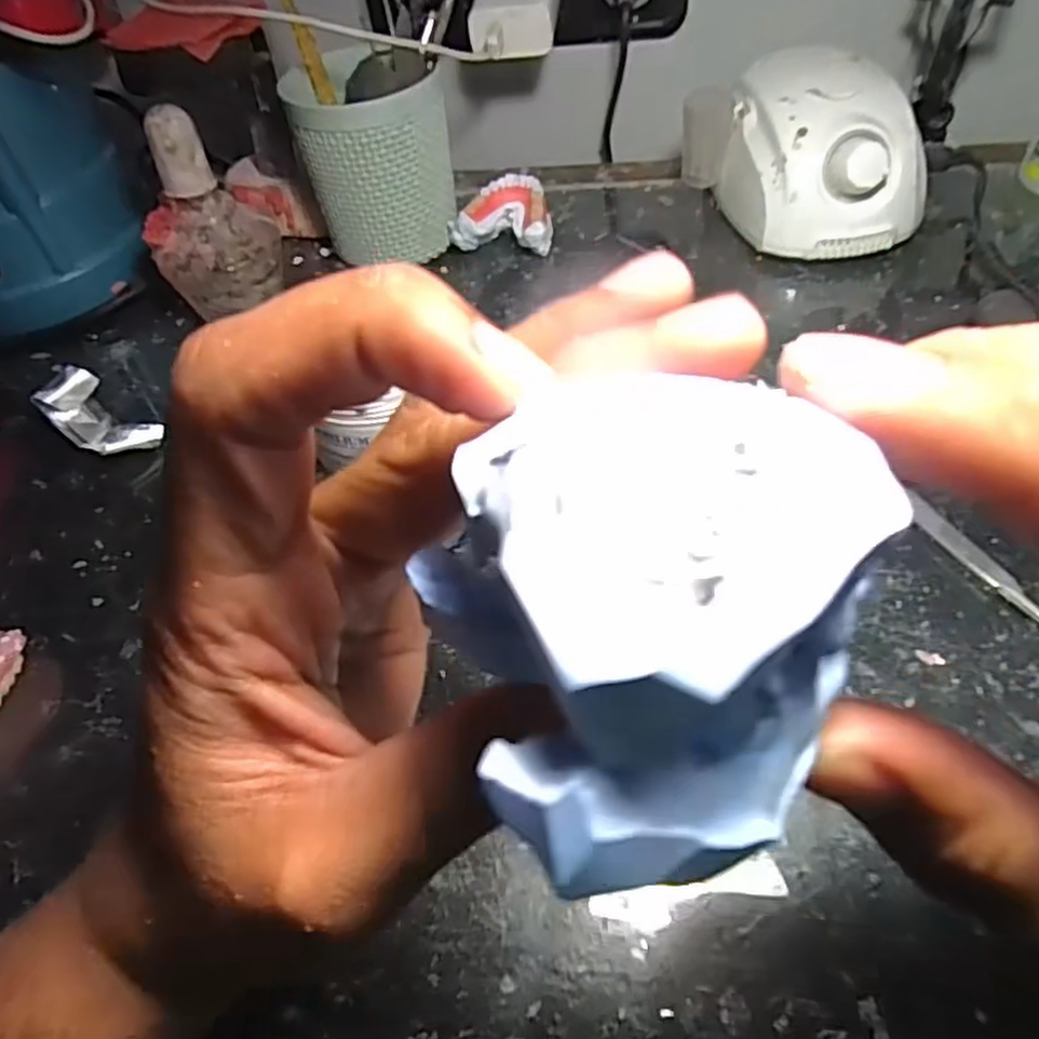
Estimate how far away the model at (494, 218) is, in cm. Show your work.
Edge pixels: (450, 224), (552, 224)
Actual size ~ 6.9 cm
Apparent size = 552 - 450 = 102 px
Focal length ~ 740 px
Distance from the camera = focal length * actual size / apparent size = 740 * 6.9 / 102 = 50.1 cm
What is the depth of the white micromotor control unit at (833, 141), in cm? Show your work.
Edge pixels: (717, 174), (928, 176)
Actual size ~ 13.3 cm
Apparent size = sqrt((928 - 717)**2 + (176 - 174)**2) = 211 px
Distance from the camera = focal length * actual size / apparent size = 740 * 13.3 / 211 = 46.6 cm
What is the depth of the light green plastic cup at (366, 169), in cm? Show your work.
Edge pixels: (361, 47), (361, 266)
Actual size ~ 14.1 cm
Apparent size = 266 - 47 = 219 px
Distance from the camera = focal length * actual size / apparent size = 740 * 14.1 / 219 = 47.6 cm
